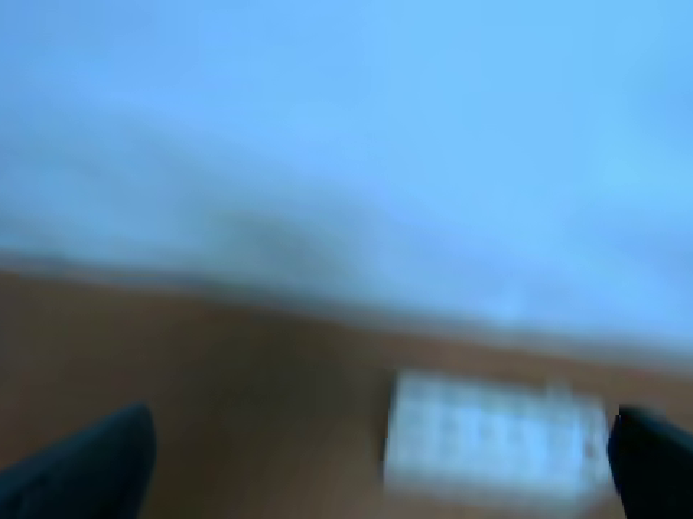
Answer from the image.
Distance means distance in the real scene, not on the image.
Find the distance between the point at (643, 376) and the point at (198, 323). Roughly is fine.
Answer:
529 millimeters.
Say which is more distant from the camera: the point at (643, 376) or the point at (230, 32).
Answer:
The point at (643, 376).
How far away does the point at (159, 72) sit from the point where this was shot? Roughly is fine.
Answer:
379 millimeters.
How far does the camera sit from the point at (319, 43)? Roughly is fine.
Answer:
340 millimeters.
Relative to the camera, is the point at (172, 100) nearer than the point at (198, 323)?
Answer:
Yes.
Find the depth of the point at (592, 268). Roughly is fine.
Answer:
451 millimeters.
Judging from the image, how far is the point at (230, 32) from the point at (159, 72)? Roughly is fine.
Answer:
73 millimeters.
